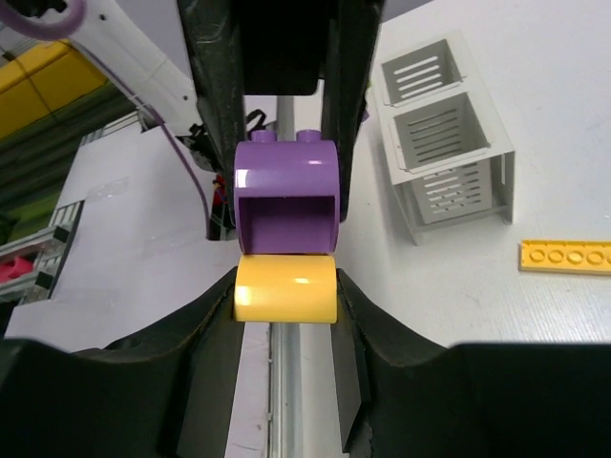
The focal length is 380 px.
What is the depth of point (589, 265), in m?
0.36
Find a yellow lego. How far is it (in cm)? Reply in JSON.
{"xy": [567, 257], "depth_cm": 36.8}
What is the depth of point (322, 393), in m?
0.42
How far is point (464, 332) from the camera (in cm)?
38.5
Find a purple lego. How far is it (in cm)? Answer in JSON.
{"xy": [287, 180], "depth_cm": 11.3}
